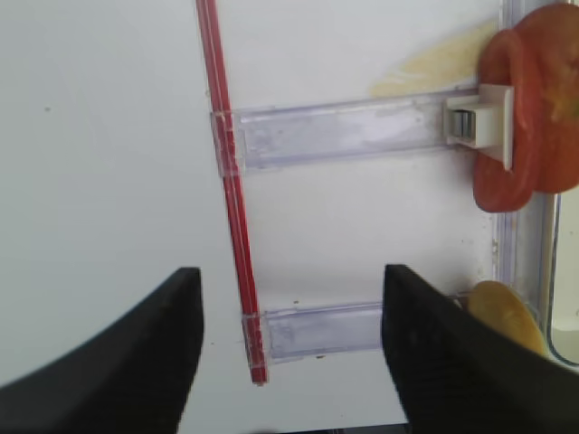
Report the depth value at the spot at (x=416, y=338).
0.093m
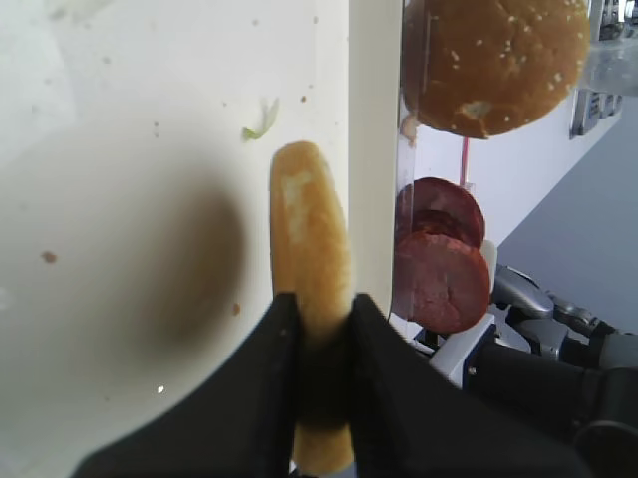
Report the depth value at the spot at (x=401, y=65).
0.234m
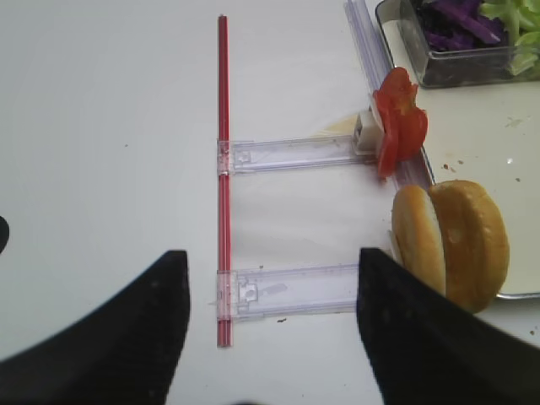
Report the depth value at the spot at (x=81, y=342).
0.071m
